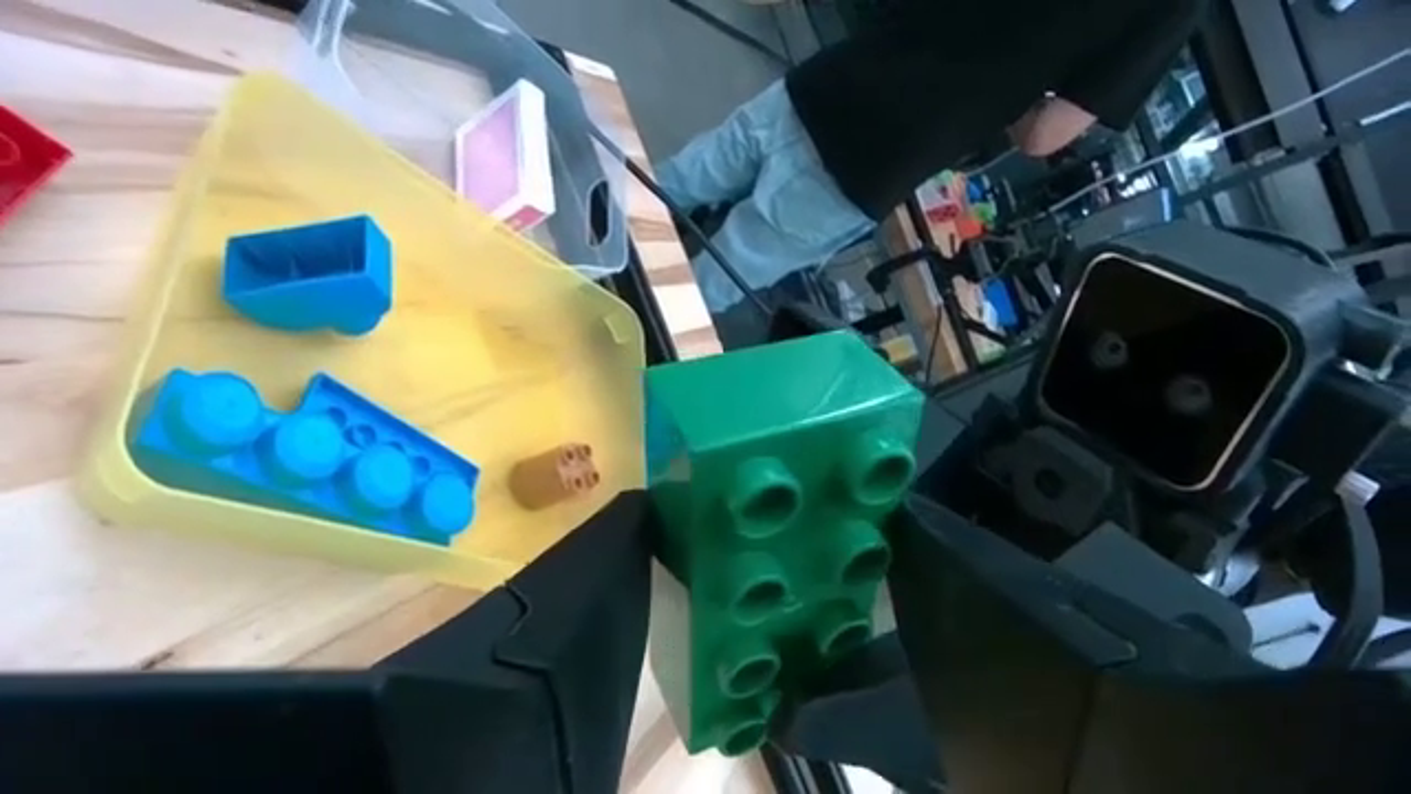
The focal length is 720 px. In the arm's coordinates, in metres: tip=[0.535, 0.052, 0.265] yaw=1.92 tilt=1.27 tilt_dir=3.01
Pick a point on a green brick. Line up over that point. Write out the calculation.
Green brick: at (785, 420)
Going straight down, the gripper lands at: (54, 753)
Gap right in the image: about -0.024 m, ignoring height (the point only appears right of the landing spot because of the viewpoint)
Gap up in the image: about -0.001 m
Image right, in the arm's axes = (cos(yaw), sin(yaw)) = (cos(1.92), sin(1.92)) = (-0.342, 0.940)
Image up, in the arm's axes = (-sin(yaw), cos(yaw)) = (-0.940, -0.342)
Move = gap right * image right + gap up * image up = -0.024 * (-0.342, 0.940) + (-0.001) * (-0.940, -0.342) = (0.009, -0.022) m
New position = tip + move = (0.535, 0.052) + (0.009, -0.022) = (0.544, 0.030) m
Distance to move = sqrt(0.009^2 + (-0.022)^2) = 0.024 m
Lined up before the move (within 0.02 m)? 0.024 >= 0.02, so no
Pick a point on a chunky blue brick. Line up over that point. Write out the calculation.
Chunky blue brick: at (305, 272)
Going straight down, the gripper lands at: (54, 753)
Gap right in the image: about -0.011 m, ignoring height (the point only appears right of the landing spot because of the viewpoint)
Gap up in the image: about 0.191 m
Image right, in the arm's axes = (cos(yaw), sin(yaw)) = (cos(1.92), sin(1.92)) = (-0.342, 0.940)
Image up, in the arm's axes = (-sin(yaw), cos(yaw)) = (-0.940, -0.342)
Move = gap right * image right + gap up * image up = -0.011 * (-0.342, 0.940) + 0.191 * (-0.940, -0.342) = (-0.176, -0.076) m
New position = tip + move = (0.535, 0.052) + (-0.176, -0.076) = (0.359, -0.024) m
Distance to move = sqrt((-0.176)^2 + (-0.076)^2) = 0.192 m
Lined up before the move (within 0.02 m)? 0.192 >= 0.02, so no
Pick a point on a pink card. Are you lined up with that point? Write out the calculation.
Pink card: at (501, 140)
Going straight down, the gripper lands at: (54, 753)
Gap right in the image: about 0.044 m
Gap up in the image: about 0.345 m
Image right, in the arm's axes = (cos(yaw), sin(yaw)) = (cos(1.92), sin(1.92)) = (-0.342, 0.940)
Image up, in the arm's axes = (-sin(yaw), cos(yaw)) = (-0.940, -0.342)
Move = gap right * image right + gap up * image up = 0.044 * (-0.342, 0.940) + 0.345 * (-0.940, -0.342) = (-0.339, -0.077) m
New position = tip + move = (0.535, 0.052) + (-0.339, -0.077) = (0.196, -0.025) m
Distance to move = sqrt((-0.339)^2 + (-0.077)^2) = 0.348 m
Lined up (within 0.02 m)? 0.348 >= 0.02, so no
